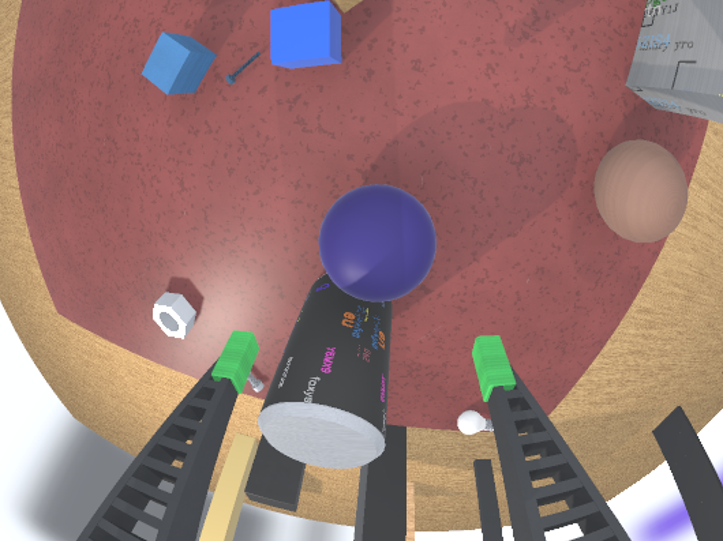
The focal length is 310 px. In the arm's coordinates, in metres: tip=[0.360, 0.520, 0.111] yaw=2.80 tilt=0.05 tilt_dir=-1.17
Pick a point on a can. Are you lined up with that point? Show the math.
Can: at (332, 382)
Spot straight below the gripper: (373, 271)
Error right in the picture ≈ -0.017 m
Error up in the picture ≈ -0.038 m
Picture right, in the arm's axes = (cos(yaw), sin(yaw)) = (cos(2.80), sin(2.80)) = (-0.942, 0.335)
Picture up, in the arm's axes = (-sin(yaw), cos(yaw)) = (-0.335, -0.942)
Move = error right × picture right + error up × picture up = -0.017 × (-0.942, 0.335) + (-0.038) × (-0.335, -0.942) = (0.029, 0.030) m
Goal = tip + move = (0.360, 0.520) + (0.029, 0.030) = (0.389, 0.550) m
Distance to move = √(0.029² + 0.030²) = 0.042 m
Lined up (within 0.02 m)? 0.042 ≥ 0.02, so no
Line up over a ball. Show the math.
Ball: at (377, 243)
Spot straight below the gripper: (373, 271)
Error right in the picture ≈ 0.002 m
Error up in the picture ≈ 0.013 m
Picture right, in the arm's axes = (cos(yaw), sin(yaw)) = (cos(2.80), sin(2.80)) = (-0.942, 0.335)
Picture up, in the arm's axes = (-sin(yaw), cos(yaw)) = (-0.335, -0.942)
Move = error right × picture right + error up × picture up = 0.002 × (-0.942, 0.335) + 0.013 × (-0.335, -0.942) = (-0.006, -0.012) m
Goal = tip + move = (0.360, 0.520) + (-0.006, -0.012) = (0.354, 0.508) m
Distance to move = √((-0.006)² + (-0.012)²) = 0.013 m
Lined up already (within 0.02 m)? 0.013 < 0.02, so yes
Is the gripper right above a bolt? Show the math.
Bolt: at (231, 78)
Spot straight below the gripper: (373, 271)
Error right in the picture ≈ -0.096 m
Error up in the picture ≈ 0.101 m
Picture right, in the arm's axes = (cos(yaw), sin(yaw)) = (cos(2.80), sin(2.80)) = (-0.942, 0.335)
Picture up, in the arm's axes = (-sin(yaw), cos(yaw)) = (-0.335, -0.942)
Move = error right × picture right + error up × picture up = -0.096 × (-0.942, 0.335) + 0.101 × (-0.335, -0.942) = (0.057, -0.127) m
Goal = tip + move = (0.360, 0.520) + (0.057, -0.127) = (0.417, 0.393) m
Distance to move = √(0.057² + (-0.127)²) = 0.139 m
Lined up (within 0.02 m)? 0.139 ≥ 0.02, so no
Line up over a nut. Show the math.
Nut: at (179, 311)
Spot straight below the gripper: (373, 271)
Error right in the picture ≈ -0.186 m
Error up in the picture ≈ -0.080 m
Picture right, in the arm's axes = (cos(yaw), sin(yaw)) = (cos(2.80), sin(2.80)) = (-0.942, 0.335)
Picture up, in the arm's axes = (-sin(yaw), cos(yaw)) = (-0.335, -0.942)
Move = error right × picture right + error up × picture up = -0.186 × (-0.942, 0.335) + (-0.080) × (-0.335, -0.942) = (0.202, 0.013) m
Goal = tip + move = (0.360, 0.520) + (0.202, 0.013) = (0.562, 0.533) m
Distance to move = √(0.202² + 0.013²) = 0.202 m
Lined up already (within 0.02 m)? 0.202 ≥ 0.02, so no
